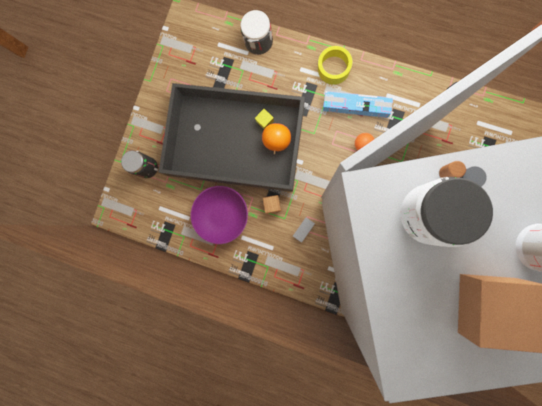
The block near (264, 119) is at a depth of 109.4 centimeters.
The box near (358, 104) is at a depth of 107.3 centimeters.
The jar near (257, 32) is at a depth of 104.8 centimeters.
